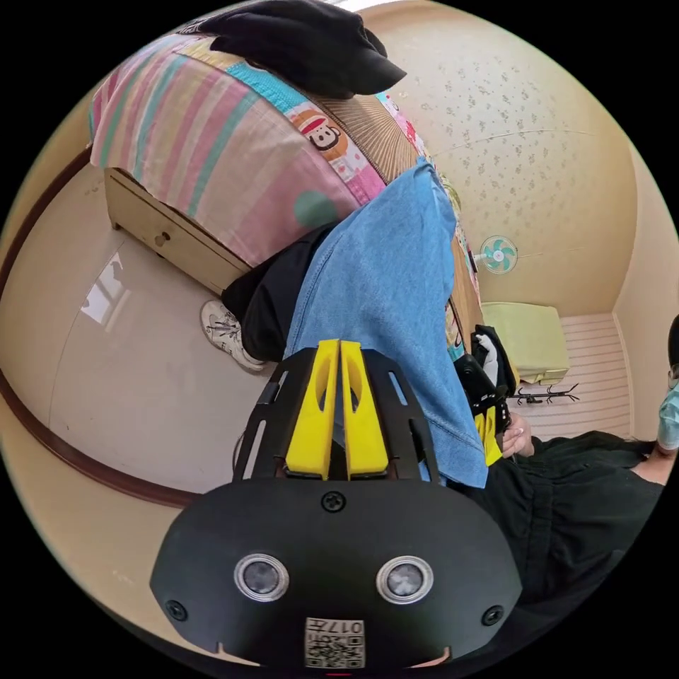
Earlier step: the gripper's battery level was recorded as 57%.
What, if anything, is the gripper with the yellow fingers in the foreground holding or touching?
The gripper appears to be at a piece of blue denim fabric.
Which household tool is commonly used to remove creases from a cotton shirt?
A clothes iron
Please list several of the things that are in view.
Bed, striped cloth, black cap, blue denim fabric, shoe, fan, grippers
Quick sanity check: pixel (x=465, y=221) more than 900 mm out from the camera? Reply YES or NO.
YES
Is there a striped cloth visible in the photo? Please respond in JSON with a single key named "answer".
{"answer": "yes"}
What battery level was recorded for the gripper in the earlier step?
The recorded battery level was 57%.
Estimate the distance from the camera to the white shoe at (x=223, y=332). In mm, please. No need to be exact.
Approximately 570 mm
Report the point-to-point distance between the fan at (x=498, y=254) and pixel (x=199, y=398). In mm, please. No need to be exact.
Approximately 2357 mm
